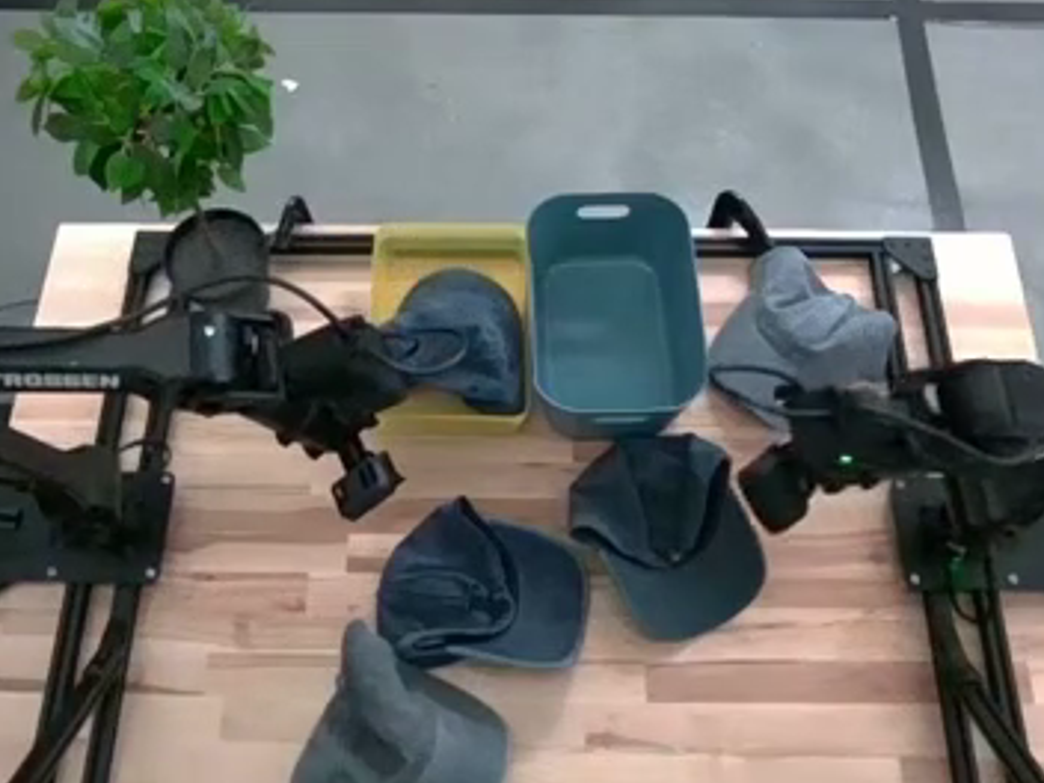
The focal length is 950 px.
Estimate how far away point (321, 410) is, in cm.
81.5
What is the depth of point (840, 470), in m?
0.812
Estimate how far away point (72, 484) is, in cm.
88.5
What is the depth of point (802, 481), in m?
0.831
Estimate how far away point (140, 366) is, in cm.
70.0
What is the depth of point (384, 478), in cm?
82.4
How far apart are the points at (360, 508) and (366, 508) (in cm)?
0.6
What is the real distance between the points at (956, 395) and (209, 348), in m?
0.567
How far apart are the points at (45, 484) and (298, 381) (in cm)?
29.0
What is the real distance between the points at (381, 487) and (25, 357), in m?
0.296
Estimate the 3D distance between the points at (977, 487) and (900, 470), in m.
0.195
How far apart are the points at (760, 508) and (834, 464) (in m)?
0.075
